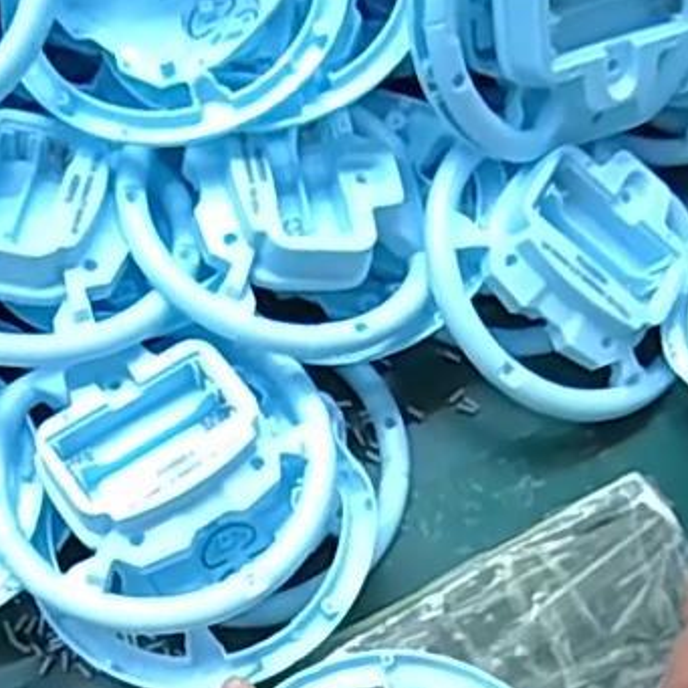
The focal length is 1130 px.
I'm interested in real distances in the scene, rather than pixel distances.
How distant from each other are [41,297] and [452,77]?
0.451 feet

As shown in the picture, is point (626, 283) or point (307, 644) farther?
point (626, 283)

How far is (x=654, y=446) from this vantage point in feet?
1.25

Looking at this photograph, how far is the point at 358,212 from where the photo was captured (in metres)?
0.34

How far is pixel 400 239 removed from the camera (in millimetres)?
361

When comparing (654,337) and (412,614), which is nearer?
(412,614)

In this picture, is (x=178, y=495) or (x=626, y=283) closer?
(x=178, y=495)

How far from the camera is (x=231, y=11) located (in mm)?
351

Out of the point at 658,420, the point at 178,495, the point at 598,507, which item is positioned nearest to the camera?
the point at 178,495

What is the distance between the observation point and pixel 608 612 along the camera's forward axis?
33.3 centimetres

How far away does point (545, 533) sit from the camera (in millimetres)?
341

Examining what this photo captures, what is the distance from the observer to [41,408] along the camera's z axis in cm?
34.4

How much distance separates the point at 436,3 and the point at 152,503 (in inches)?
6.47

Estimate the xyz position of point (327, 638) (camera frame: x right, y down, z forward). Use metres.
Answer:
(-0.005, 0.086, 0.326)

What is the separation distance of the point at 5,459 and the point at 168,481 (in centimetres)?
5.6

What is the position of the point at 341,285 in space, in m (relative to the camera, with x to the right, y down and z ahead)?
(-0.001, -0.018, 0.348)

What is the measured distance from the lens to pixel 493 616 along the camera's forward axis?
331mm

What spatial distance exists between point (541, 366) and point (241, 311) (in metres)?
0.11

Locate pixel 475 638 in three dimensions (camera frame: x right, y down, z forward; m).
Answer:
(0.039, 0.087, 0.329)

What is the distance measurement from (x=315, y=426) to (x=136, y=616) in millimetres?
78

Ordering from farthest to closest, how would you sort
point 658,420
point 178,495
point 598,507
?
point 658,420, point 598,507, point 178,495

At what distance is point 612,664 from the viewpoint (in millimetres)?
326

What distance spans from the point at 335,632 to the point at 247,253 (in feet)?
0.38
